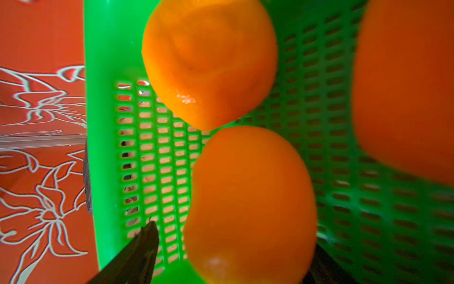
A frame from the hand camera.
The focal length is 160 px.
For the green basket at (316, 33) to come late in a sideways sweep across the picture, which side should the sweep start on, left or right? Left.
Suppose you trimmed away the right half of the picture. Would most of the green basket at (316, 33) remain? No.
